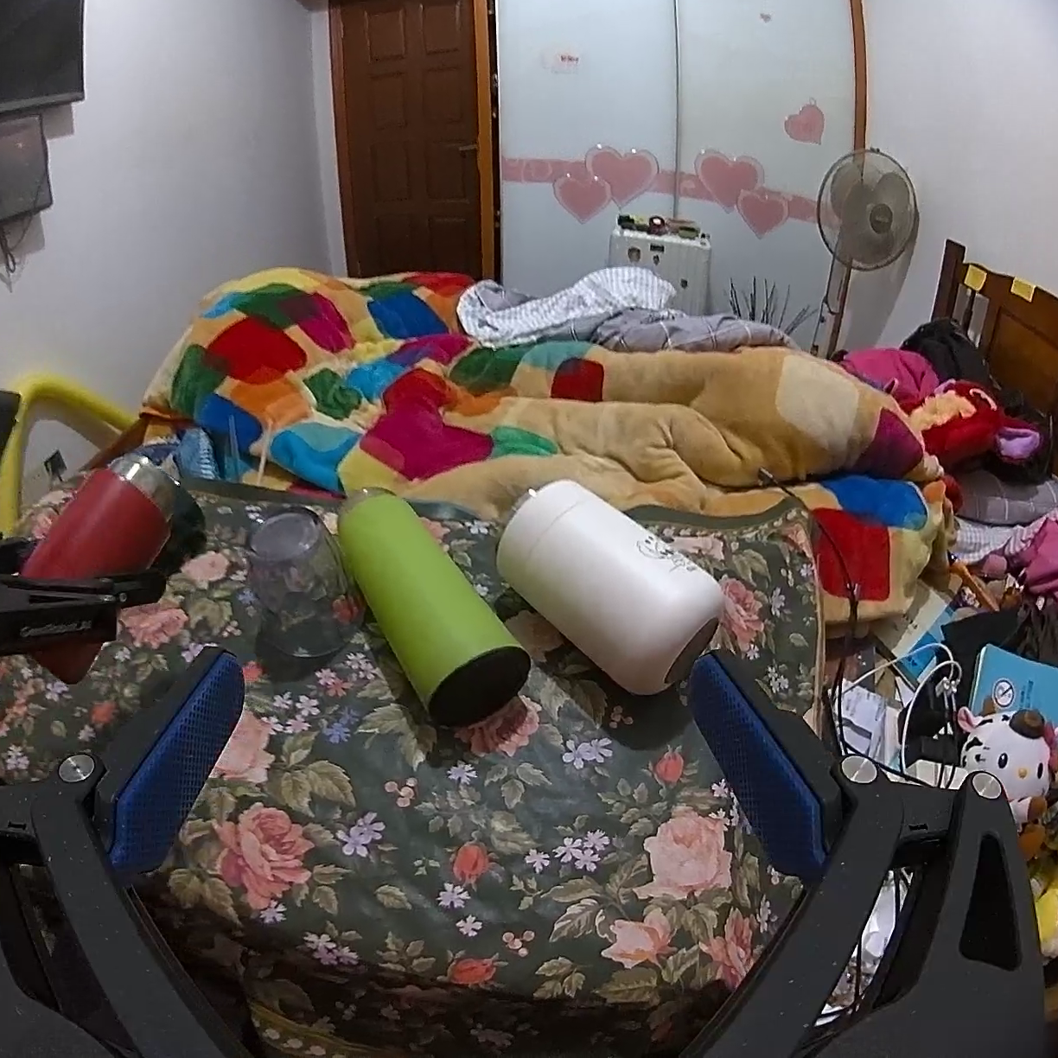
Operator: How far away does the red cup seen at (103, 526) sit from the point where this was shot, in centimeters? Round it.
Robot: About 24 cm.
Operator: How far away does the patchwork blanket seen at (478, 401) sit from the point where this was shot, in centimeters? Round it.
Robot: Roughly 80 cm.
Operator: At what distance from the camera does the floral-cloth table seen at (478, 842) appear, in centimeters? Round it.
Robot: Looks like 25 cm.
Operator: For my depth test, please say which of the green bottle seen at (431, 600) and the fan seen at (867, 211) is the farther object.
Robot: The fan is further.
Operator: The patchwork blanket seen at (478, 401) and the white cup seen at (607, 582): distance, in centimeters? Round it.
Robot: Close to 55 cm.
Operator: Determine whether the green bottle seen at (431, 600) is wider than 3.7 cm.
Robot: Yes
